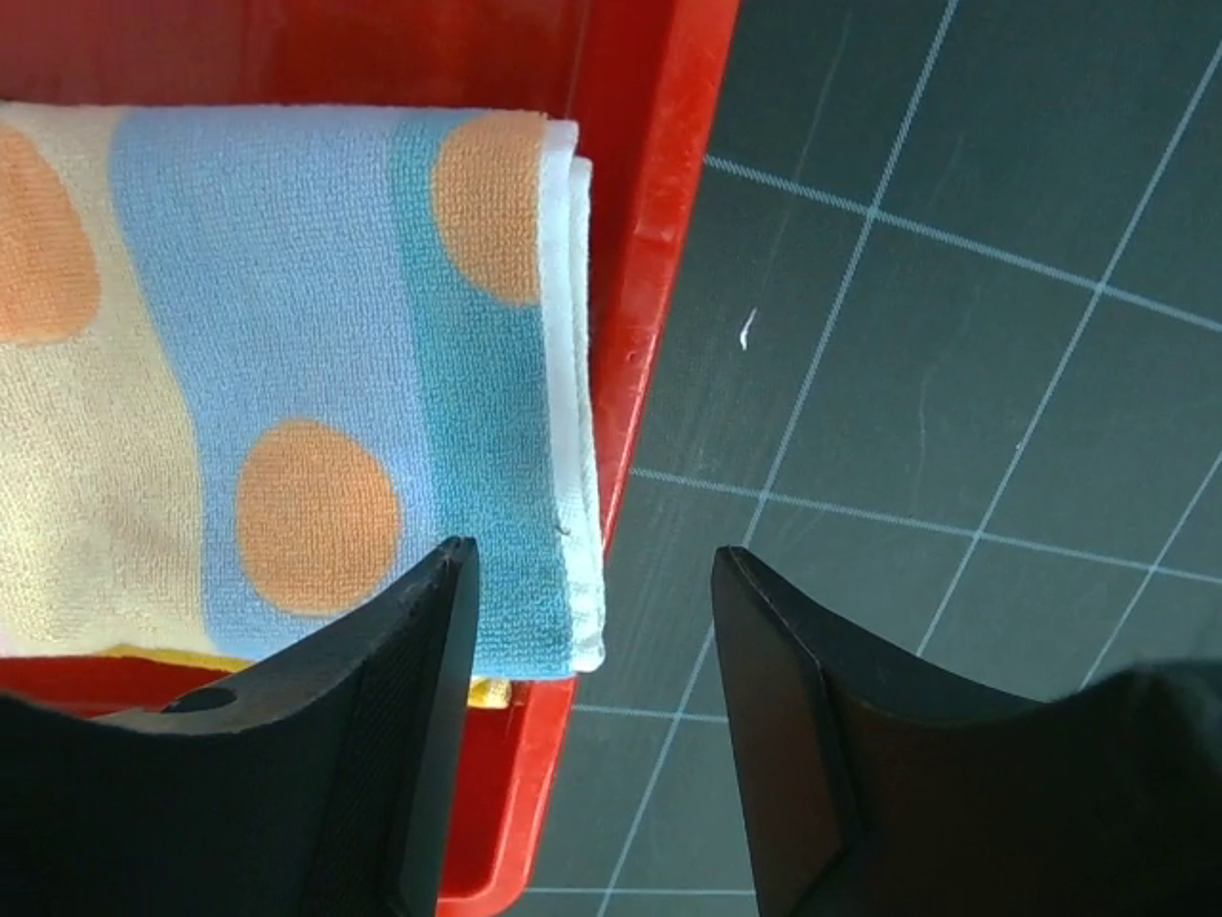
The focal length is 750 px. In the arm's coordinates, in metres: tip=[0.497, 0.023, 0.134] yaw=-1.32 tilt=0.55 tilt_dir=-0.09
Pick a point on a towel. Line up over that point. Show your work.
Towel: at (294, 333)
Where the gripper would land: (582, 522)
Error right in the picture ~ -0.058 m
Error up in the picture ~ 0.039 m
Picture right, in the arm's axes = (cos(yaw), sin(yaw)) = (cos(-1.32), sin(-1.32)) = (0.248, -0.969)
Picture up, in the arm's axes = (-sin(yaw), cos(yaw)) = (0.969, 0.248)
Move = error right * picture right + error up * picture up = -0.058 * (0.248, -0.969) + 0.039 * (0.969, 0.248) = (0.023, 0.066) m
New position = tip + move = (0.497, 0.023) + (0.023, 0.066) = (0.520, 0.089) m
Distance to move = sqrt(0.023**2 + 0.066**2) = 0.070 m
Already lined up (within 0.02 m)? 0.070 >= 0.02, so no
